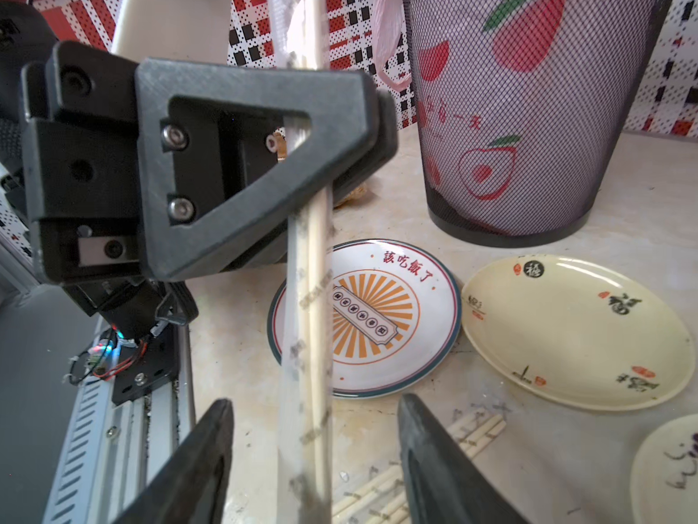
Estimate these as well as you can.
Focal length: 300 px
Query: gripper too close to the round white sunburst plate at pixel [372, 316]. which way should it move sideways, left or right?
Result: Left.
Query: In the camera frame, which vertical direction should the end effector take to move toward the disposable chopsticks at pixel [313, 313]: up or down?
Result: Up.
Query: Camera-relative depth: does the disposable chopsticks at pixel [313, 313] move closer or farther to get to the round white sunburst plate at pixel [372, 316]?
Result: Farther.
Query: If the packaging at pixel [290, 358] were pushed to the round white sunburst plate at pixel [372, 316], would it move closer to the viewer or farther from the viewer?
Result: Farther.
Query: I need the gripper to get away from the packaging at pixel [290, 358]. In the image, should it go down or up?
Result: Down.
